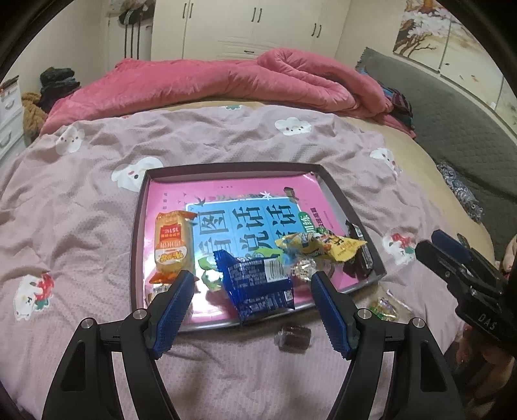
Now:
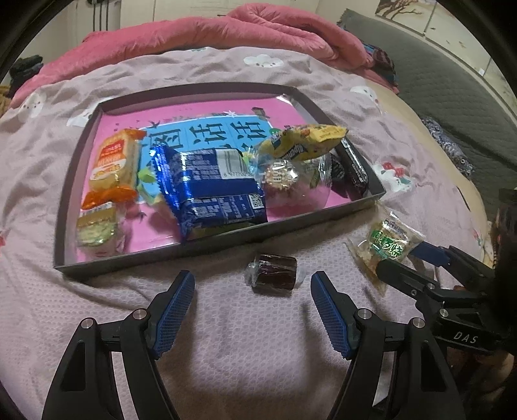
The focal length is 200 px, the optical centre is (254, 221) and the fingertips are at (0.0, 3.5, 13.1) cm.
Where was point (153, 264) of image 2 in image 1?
[212, 331]
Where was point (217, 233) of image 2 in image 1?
[261, 317]
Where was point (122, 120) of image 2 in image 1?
[169, 190]
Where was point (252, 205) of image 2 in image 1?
[286, 298]
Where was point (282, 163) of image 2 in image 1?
[308, 261]
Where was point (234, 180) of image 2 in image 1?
[275, 282]
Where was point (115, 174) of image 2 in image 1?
[180, 262]
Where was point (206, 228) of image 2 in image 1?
[255, 316]
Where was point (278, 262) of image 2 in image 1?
[299, 333]
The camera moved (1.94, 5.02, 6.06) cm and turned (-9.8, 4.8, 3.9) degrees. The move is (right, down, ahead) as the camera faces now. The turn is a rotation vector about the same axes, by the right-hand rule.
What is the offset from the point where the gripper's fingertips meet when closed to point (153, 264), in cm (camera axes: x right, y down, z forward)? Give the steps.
In image 1: (212, 331)
Lens distortion: too large to triangulate
Depth by eye ≈ 12.0 cm
Right of the camera ≈ -6.8 cm
Down from the camera ≈ 2.9 cm
From the fingertips = (right, down, depth) − fingertips = (-6.8, 2.9, 12.0) − (0.0, 3.5, 13.1) = (-6.8, -0.6, -1.1) cm
Between the fingers? no
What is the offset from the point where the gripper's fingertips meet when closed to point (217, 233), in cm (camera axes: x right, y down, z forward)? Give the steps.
In image 1: (261, 317)
Lens distortion: too large to triangulate
Depth by eye ≈ 11.7 cm
Right of the camera = (x − centre x) × depth ÷ focal length = (217 − 254) × 11.7 ÷ 200 = -2.2 cm
Down from the camera = (y − centre y) × depth ÷ focal length = (233 − 221) × 11.7 ÷ 200 = 0.7 cm
From the fingertips = (right, down, depth) − fingertips = (-2.2, 0.7, 11.7) − (0.0, 3.5, 13.1) = (-2.2, -2.8, -1.4) cm
Between the fingers? no
